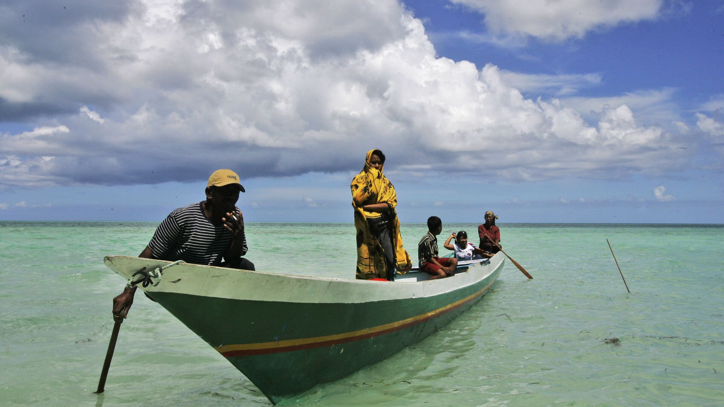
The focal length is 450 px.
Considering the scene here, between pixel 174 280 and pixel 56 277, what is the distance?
9.94 metres

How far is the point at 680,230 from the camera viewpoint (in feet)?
203

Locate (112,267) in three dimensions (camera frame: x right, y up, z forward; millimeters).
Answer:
(-1553, -399, 2830)

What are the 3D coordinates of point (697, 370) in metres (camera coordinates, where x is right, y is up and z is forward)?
(3.52, -1.75, 4.76)

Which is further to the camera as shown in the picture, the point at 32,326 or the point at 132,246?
the point at 132,246

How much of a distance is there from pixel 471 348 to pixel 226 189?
153 inches

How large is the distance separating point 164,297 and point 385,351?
8.26 ft

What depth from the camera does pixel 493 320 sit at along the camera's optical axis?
7.22 meters

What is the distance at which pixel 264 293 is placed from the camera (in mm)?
3211

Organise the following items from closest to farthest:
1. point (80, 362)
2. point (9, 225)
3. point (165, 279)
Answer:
point (165, 279) → point (80, 362) → point (9, 225)

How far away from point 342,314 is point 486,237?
7854 millimetres

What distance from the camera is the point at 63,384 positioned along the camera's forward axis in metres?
4.29

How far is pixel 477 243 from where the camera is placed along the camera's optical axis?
27156 millimetres

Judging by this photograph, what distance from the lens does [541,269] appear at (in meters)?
14.4

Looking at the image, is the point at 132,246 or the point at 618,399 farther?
the point at 132,246

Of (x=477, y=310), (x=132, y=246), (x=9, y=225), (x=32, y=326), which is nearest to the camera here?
(x=32, y=326)

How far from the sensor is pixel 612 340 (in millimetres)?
5891

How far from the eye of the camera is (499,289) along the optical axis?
10.6 m

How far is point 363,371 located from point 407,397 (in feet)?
1.88

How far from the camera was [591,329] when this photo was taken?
6.52 meters

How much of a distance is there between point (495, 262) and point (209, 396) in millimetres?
7140

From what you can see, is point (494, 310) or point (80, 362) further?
point (494, 310)

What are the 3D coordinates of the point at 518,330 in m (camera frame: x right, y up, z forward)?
(2.27, -1.84, 6.57)
